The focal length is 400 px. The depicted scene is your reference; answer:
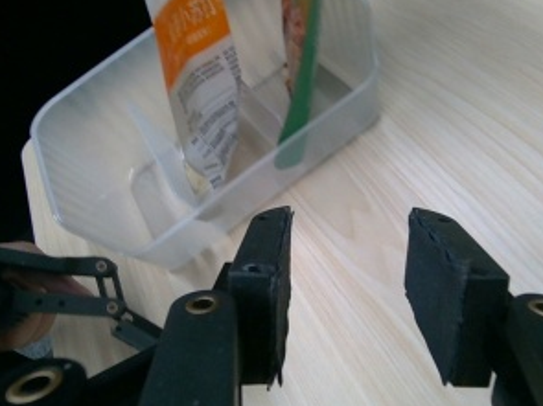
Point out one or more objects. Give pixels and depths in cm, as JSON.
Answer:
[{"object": "bin", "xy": [105, 127], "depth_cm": 35.1}]

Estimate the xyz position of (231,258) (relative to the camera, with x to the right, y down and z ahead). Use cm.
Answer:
(-2.9, 4.1, 30.3)

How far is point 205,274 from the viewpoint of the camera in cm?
30.6

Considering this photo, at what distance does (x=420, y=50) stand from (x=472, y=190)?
0.147 m

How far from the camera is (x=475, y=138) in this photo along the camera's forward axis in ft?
0.897

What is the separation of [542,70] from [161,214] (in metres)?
0.322

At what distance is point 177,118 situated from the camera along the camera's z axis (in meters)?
0.250

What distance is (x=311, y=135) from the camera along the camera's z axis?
275 mm

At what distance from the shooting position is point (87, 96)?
1.079 feet

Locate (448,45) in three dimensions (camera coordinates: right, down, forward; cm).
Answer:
(15.0, -13.4, 32.7)

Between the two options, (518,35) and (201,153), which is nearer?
(201,153)

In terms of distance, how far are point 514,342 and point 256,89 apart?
35.5 centimetres

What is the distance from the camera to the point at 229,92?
0.286 metres

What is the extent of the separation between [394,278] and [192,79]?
0.179 meters

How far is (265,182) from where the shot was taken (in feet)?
0.949

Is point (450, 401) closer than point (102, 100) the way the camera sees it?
Yes

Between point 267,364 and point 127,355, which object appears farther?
point 127,355

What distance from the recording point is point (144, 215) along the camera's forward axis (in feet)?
1.172
